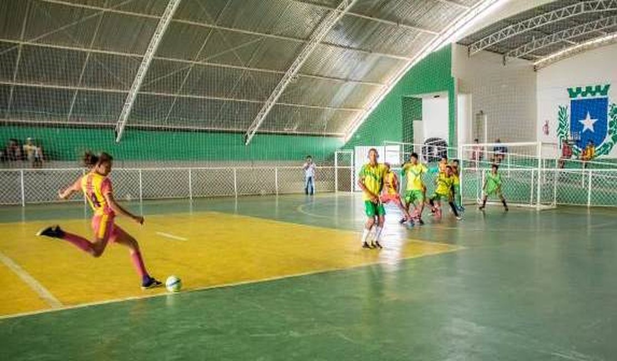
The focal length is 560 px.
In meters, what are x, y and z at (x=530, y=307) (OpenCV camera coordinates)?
(2.60, 1.49, 6.50)

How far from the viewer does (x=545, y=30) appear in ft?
102

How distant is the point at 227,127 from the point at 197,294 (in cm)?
2509

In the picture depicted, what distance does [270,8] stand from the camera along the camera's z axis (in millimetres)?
26031

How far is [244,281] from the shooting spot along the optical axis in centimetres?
835

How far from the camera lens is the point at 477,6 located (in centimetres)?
3041

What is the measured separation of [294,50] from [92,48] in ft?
33.0

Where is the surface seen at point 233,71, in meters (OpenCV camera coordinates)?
(-3.92, -5.66, 29.00)

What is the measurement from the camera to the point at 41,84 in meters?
25.1

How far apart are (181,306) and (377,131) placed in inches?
1166

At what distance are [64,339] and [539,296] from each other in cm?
558

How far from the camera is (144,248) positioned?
11734 millimetres

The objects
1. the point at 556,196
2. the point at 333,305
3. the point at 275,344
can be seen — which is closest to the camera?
the point at 275,344

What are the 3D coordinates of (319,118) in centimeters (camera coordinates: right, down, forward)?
(69, -394, 3538)

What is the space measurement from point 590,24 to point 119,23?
80.4 ft

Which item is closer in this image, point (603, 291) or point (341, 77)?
point (603, 291)

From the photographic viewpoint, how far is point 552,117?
3516 cm

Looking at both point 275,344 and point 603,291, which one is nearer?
point 275,344

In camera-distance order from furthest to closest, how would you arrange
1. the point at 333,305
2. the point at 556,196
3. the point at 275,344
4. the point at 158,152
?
the point at 158,152
the point at 556,196
the point at 333,305
the point at 275,344

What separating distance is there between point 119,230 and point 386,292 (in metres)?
3.76

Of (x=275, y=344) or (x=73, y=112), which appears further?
(x=73, y=112)

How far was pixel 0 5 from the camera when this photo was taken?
2159 cm

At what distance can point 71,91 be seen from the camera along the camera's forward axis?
2609 cm
